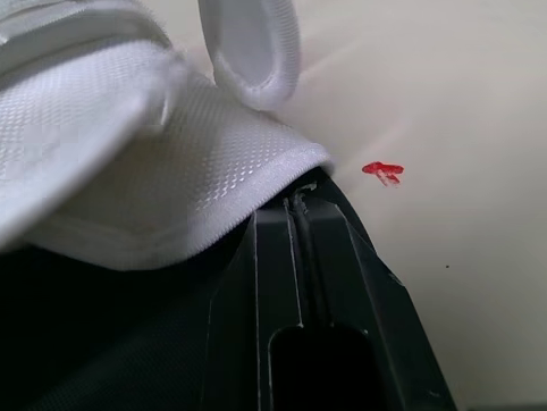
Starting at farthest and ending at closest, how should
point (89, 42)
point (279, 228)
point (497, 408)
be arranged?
point (89, 42), point (279, 228), point (497, 408)

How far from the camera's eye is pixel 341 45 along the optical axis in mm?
193

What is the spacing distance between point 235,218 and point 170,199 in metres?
0.014

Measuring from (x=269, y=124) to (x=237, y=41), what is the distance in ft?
0.072

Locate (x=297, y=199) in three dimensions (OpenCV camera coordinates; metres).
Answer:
(0.005, -0.001, 0.089)

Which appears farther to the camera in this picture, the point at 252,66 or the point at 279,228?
the point at 252,66

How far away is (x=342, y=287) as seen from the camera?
0.210 ft

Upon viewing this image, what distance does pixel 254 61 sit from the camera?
0.097m

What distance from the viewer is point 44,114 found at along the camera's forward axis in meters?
0.084

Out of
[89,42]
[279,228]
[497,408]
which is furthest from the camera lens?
[89,42]

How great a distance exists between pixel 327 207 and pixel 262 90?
3.5 centimetres

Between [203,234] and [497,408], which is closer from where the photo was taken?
[497,408]

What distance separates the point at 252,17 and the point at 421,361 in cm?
6.7

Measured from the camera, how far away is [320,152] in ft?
0.346

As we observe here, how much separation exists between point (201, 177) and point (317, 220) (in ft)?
0.097

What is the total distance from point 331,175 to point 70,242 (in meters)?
0.064

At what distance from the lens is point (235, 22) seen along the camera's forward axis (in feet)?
0.295

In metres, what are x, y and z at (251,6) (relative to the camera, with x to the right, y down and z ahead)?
(-0.004, -0.038, 0.082)

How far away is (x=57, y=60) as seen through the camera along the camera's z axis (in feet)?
0.303

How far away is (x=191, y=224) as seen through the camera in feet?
0.295

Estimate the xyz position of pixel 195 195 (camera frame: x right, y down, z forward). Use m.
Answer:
(-0.016, -0.002, 0.092)

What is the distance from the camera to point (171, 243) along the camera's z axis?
0.292 ft
